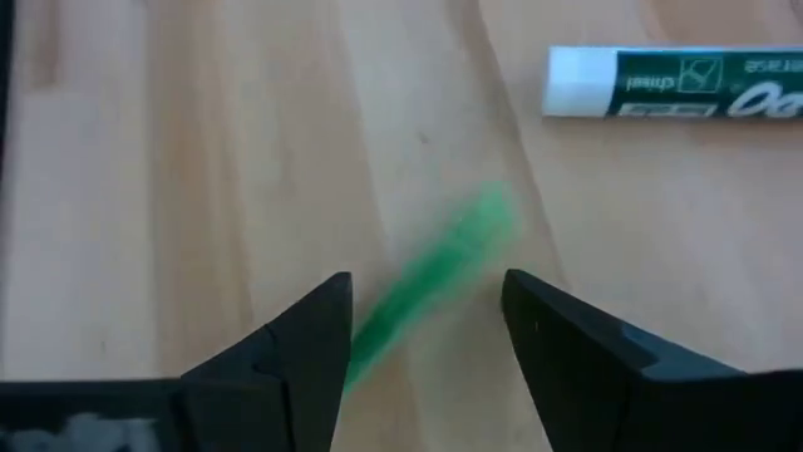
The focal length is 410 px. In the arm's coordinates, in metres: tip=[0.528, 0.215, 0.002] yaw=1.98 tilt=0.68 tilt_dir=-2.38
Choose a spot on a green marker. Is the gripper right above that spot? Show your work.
Green marker: at (424, 279)
Where the gripper would land: (439, 291)
Gap right in the picture: about -0.004 m
Gap up in the picture: about 0.003 m
Picture right, in the arm's axes = (cos(yaw), sin(yaw)) = (cos(1.98), sin(1.98)) = (-0.398, 0.917)
Picture up, in the arm's axes = (-sin(yaw), cos(yaw)) = (-0.917, -0.398)
Move = gap right * picture right + gap up * picture up = -0.004 * (-0.398, 0.917) + 0.003 * (-0.917, -0.398) = (-0.001, -0.005) m
Target = tip + move = (0.528, 0.215) + (-0.001, -0.005) = (0.527, 0.210) m
Distance to move = sqrt((-0.001)^2 + (-0.005)^2) = 0.005 m
Lined up (within 0.02 m)? 0.005 < 0.02, so yes
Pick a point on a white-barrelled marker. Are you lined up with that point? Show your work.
White-barrelled marker: at (678, 83)
Where the gripper would land: (439, 291)
Gap right in the picture: about 0.060 m
Gap up in the picture: about 0.046 m
Picture right, in the arm's axes = (cos(yaw), sin(yaw)) = (cos(1.98), sin(1.98)) = (-0.398, 0.917)
Picture up, in the arm's axes = (-sin(yaw), cos(yaw)) = (-0.917, -0.398)
Move = gap right * picture right + gap up * picture up = 0.060 * (-0.398, 0.917) + 0.046 * (-0.917, -0.398) = (-0.066, 0.037) m
Target = tip + move = (0.528, 0.215) + (-0.066, 0.037) = (0.462, 0.252) m
Distance to move = sqrt((-0.066)^2 + 0.037^2) = 0.076 m
Lined up (within 0.02 m)? 0.076 >= 0.02, so no
